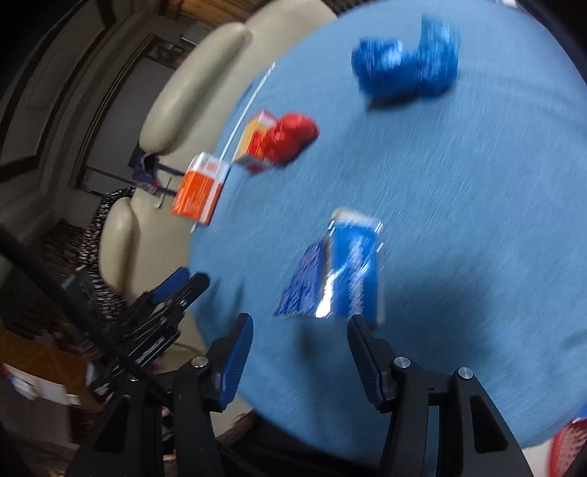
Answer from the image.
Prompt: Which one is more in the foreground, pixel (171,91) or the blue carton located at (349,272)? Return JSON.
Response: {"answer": "blue carton located at (349,272)"}

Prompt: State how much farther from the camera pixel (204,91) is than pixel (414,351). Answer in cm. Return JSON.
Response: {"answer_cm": 38.1}

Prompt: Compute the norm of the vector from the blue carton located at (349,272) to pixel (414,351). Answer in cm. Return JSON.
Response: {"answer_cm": 6.3}

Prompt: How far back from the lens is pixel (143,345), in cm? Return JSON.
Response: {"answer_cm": 14.1}

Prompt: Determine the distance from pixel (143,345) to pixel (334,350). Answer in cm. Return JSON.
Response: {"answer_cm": 15.1}

